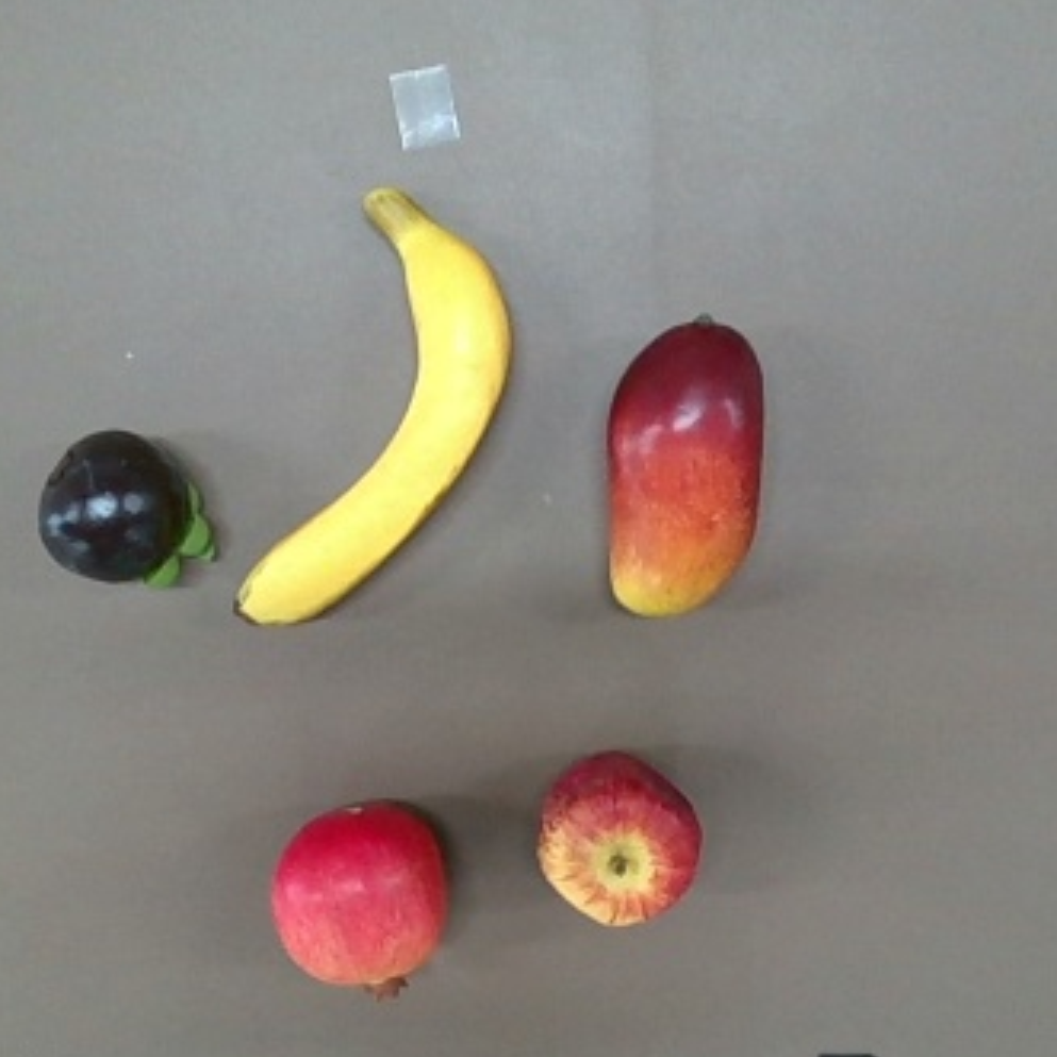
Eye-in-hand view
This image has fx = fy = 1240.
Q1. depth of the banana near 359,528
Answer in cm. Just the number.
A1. 51.3

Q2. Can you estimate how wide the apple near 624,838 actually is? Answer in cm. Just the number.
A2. 7.3

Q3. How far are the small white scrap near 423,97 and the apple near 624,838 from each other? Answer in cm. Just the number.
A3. 31.5

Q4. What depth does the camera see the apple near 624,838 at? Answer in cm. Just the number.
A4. 51.4

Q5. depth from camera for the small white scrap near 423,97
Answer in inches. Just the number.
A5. 19.8

